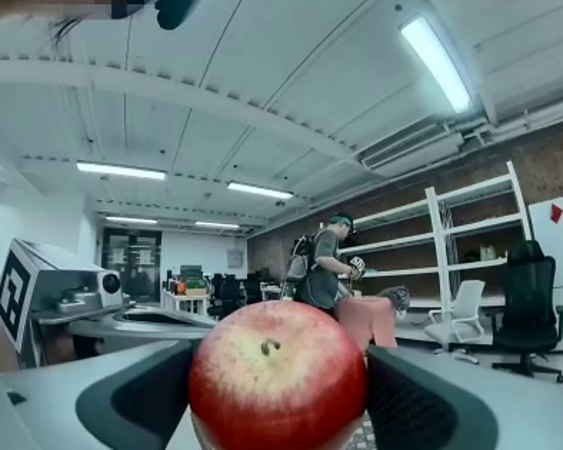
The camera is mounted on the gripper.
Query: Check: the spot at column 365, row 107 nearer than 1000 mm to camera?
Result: No
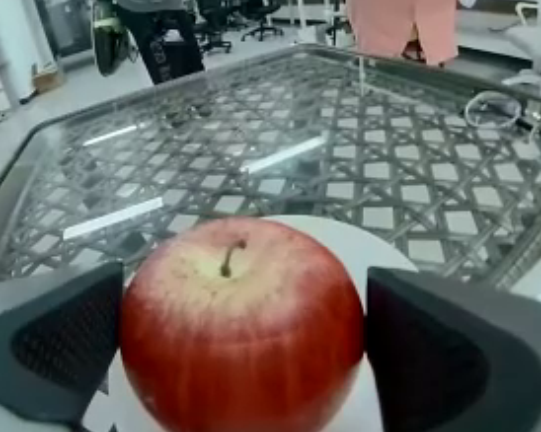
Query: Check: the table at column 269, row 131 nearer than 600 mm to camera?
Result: Yes
